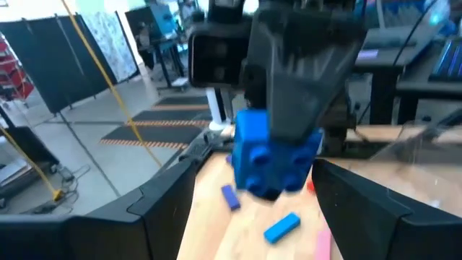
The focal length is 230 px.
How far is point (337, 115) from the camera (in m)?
0.551
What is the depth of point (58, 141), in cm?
332.5
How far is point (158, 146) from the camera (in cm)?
265.4
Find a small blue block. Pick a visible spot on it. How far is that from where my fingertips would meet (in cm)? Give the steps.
Where the fingertips would meet: at (254, 173), depth ≈ 11.0 cm
Small blue block: at (289, 222), depth ≈ 45.1 cm
Ahead = object depth - fingertip depth = 45.1 - 11.0 = 34.1 cm
Right of the fingertips ≈ 10.0 cm
Down from the fingertips ≈ 15.6 cm
Distance = √(ahead² + right² + down²) = √(34.1² + 10.0² + 15.6²) = 38.8 cm
